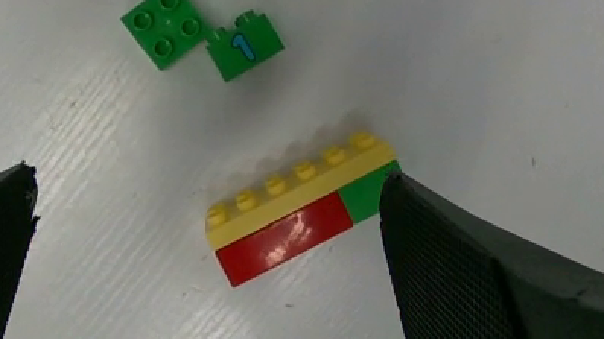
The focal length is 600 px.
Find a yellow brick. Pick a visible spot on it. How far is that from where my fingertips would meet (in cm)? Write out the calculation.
Where the fingertips would meet: at (205, 179), depth ~ 14.9 cm
Yellow brick: at (283, 195), depth ~ 27.6 cm
Forward = object depth - fingertip depth = 27.6 - 14.9 = 12.7 cm
Right of the fingertips ~ 3.1 cm
Down from the fingertips ~ 2.3 cm
Distance = sqrt(forward**2 + right**2 + down**2) = sqrt(12.7**2 + 3.1**2 + 2.3**2) = 13.3 cm
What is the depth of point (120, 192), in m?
0.30
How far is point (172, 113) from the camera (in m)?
0.30
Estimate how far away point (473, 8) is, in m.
0.31
